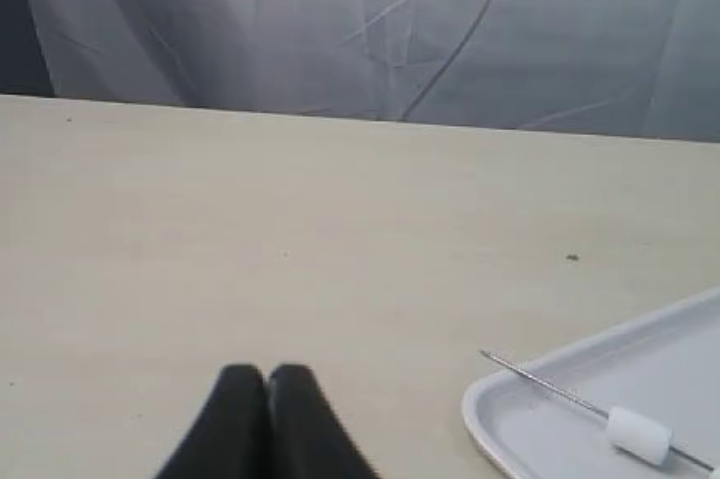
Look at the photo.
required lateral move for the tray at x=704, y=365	right
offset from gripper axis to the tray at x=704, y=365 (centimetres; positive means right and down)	22.8, 15.6
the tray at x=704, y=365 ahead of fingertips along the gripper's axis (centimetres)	27.1
